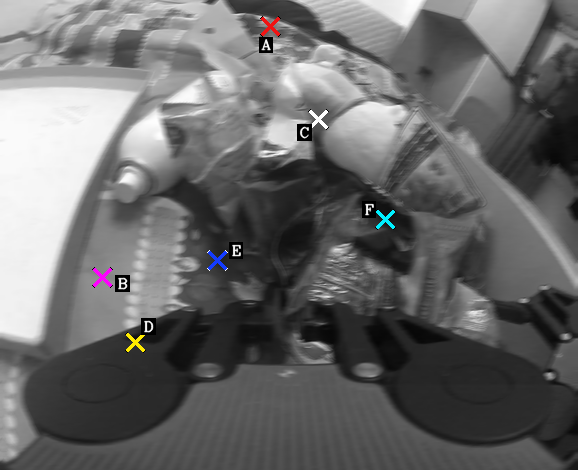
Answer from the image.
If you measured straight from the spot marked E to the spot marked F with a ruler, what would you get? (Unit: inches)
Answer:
approx 5.5 inches
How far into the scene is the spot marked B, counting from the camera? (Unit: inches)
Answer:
Somewhere near 5.0 inches.
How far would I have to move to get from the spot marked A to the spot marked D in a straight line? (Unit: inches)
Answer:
Straight line: 22.6 inches.
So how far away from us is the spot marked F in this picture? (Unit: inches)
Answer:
8.7 inches.
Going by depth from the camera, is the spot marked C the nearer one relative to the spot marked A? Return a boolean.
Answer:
true
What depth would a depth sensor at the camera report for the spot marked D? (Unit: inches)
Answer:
2.5 inches from the camera.
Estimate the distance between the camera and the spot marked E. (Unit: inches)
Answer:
I'd estimate 6.8 inches.
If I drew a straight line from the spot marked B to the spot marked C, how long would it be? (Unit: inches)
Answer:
Best guess: 11.0 inches.
